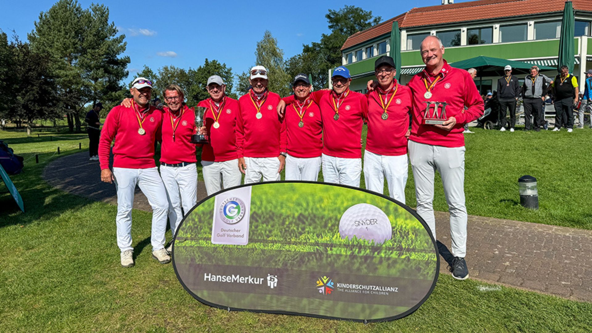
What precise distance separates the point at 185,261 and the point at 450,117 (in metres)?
2.91

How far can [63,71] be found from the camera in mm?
44594

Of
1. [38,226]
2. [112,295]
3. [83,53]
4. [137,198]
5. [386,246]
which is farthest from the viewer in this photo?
[83,53]

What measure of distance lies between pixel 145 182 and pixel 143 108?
93 cm

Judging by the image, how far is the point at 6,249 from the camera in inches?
210

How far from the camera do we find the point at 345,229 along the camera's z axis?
10.2ft

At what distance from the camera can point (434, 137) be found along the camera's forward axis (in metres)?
3.91

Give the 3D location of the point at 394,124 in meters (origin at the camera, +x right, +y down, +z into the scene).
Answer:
(1.12, -0.48, 4.16)

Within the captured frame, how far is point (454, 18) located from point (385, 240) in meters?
36.1

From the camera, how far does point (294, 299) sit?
3217 mm

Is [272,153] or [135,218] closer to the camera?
[272,153]

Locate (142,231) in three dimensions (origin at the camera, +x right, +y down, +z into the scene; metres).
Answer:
(-2.53, 1.07, 6.04)

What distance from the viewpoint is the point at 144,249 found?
5.18 meters

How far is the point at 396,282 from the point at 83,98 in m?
52.7

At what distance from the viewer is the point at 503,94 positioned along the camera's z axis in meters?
13.1

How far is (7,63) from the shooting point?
107 ft

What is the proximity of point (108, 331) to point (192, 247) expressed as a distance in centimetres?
98

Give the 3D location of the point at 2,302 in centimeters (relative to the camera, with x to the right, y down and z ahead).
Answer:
(-301, 140, 375)

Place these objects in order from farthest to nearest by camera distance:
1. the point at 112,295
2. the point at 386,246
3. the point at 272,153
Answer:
the point at 272,153
the point at 112,295
the point at 386,246

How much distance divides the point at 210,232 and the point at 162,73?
71.2 metres

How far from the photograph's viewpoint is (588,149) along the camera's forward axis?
31.5ft

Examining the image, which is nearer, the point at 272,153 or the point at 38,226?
the point at 272,153

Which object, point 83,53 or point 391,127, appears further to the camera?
point 83,53
